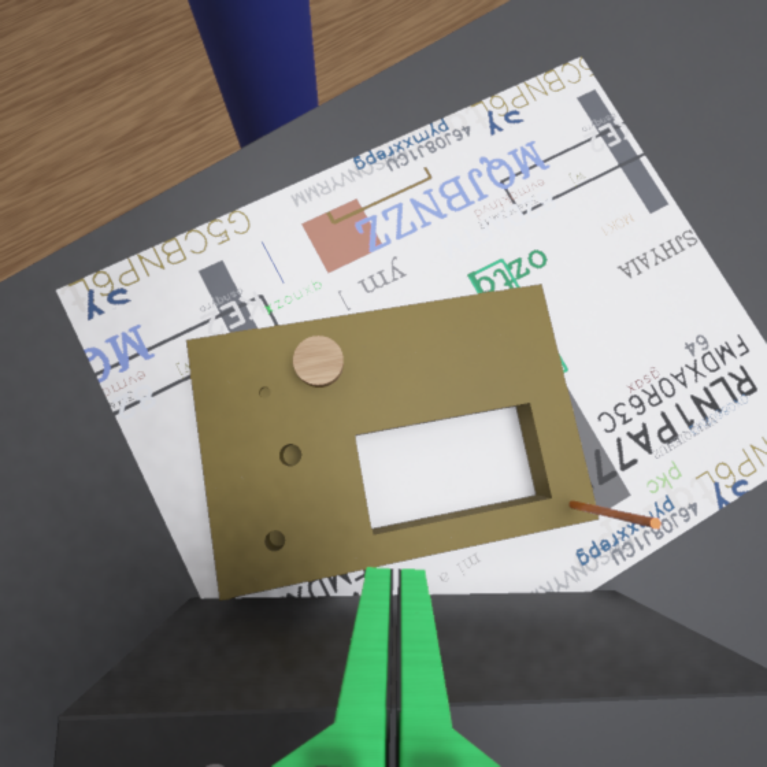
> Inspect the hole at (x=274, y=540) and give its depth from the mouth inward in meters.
0.014
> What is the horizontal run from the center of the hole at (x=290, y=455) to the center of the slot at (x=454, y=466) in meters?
0.087
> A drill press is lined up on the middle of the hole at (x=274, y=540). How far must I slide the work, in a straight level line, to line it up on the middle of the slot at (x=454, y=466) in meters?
0.100
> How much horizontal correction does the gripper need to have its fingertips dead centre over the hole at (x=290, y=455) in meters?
0.050
